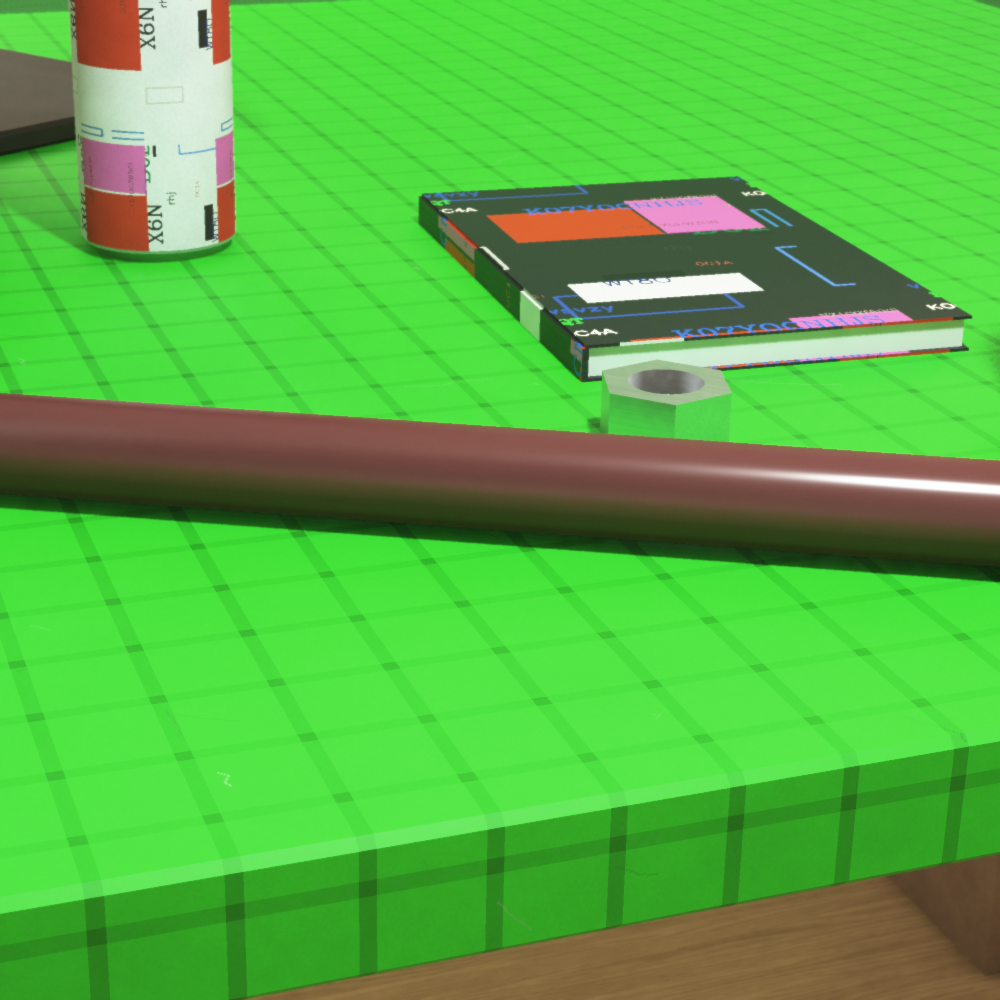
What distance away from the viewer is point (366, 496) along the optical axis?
1.643 ft

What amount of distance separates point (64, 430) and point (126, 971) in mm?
173

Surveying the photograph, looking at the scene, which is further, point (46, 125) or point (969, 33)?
point (969, 33)

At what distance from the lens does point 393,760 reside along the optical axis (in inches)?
16.03

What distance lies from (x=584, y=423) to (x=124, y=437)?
0.136 metres

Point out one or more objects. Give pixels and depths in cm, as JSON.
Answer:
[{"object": "nut", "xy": [666, 401], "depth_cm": 54.9}]

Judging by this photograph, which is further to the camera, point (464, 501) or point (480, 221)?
point (480, 221)

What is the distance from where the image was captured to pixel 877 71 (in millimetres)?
1065

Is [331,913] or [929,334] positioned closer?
[331,913]

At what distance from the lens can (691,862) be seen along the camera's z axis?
16.04 inches

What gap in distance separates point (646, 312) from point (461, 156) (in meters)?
0.256

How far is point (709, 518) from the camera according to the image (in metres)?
0.490

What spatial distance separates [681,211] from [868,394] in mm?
167

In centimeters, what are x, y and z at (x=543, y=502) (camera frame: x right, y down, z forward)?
(1.0, 0.1, 49.5)

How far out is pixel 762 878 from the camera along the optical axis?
415 mm

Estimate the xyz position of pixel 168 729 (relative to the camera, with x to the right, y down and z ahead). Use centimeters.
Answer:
(-6.5, 4.5, 41.7)

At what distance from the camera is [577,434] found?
50.1 centimetres

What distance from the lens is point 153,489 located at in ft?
1.669
